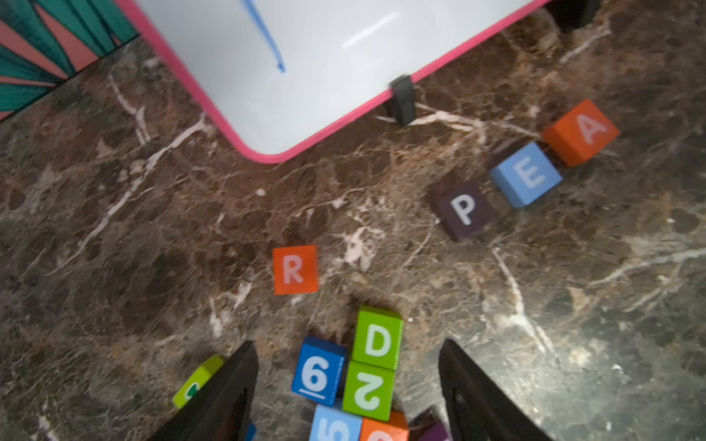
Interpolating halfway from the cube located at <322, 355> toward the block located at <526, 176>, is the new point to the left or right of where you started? right
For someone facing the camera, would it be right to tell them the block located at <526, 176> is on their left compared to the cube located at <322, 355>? yes
